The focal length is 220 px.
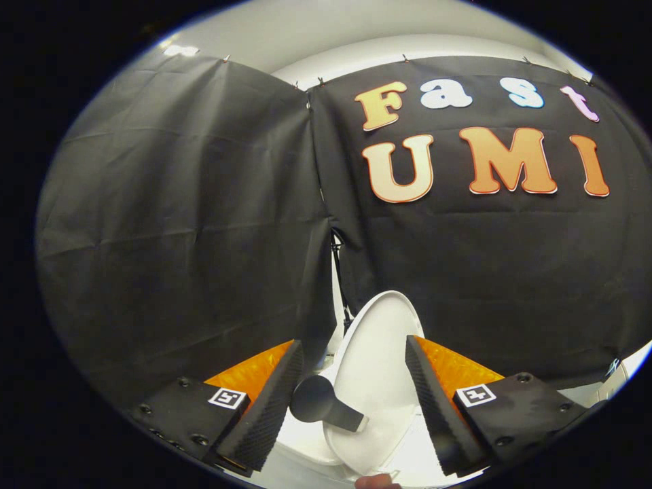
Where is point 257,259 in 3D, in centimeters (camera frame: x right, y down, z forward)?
(-27.3, 6.6, 84.9)

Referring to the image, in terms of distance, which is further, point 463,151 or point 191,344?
point 463,151

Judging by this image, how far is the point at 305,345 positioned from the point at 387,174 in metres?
1.040

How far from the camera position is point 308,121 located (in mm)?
1213

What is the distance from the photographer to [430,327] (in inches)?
38.88

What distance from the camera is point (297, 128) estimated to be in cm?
113.7

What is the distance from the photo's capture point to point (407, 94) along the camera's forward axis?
0.868m

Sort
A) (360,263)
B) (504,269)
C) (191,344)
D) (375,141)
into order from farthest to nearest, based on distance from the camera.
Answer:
(360,263) > (375,141) > (504,269) > (191,344)

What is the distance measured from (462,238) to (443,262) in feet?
0.518

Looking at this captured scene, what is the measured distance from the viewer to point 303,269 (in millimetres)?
1047

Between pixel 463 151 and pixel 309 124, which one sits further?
pixel 309 124

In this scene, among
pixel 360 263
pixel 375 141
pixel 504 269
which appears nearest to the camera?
pixel 504 269

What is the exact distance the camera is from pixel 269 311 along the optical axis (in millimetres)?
850

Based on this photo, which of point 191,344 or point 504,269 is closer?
point 191,344

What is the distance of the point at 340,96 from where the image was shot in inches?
44.51

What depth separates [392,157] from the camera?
0.984m

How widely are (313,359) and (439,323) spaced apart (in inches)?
26.88

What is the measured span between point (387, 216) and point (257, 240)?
625mm

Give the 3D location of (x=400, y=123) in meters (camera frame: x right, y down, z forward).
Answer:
(0.347, -0.707, 0.924)

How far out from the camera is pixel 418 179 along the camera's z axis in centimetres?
91.1

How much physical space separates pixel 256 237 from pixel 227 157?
1.302 feet

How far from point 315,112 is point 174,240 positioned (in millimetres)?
1222

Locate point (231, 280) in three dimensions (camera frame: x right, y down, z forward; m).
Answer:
(-0.344, 0.141, 0.742)
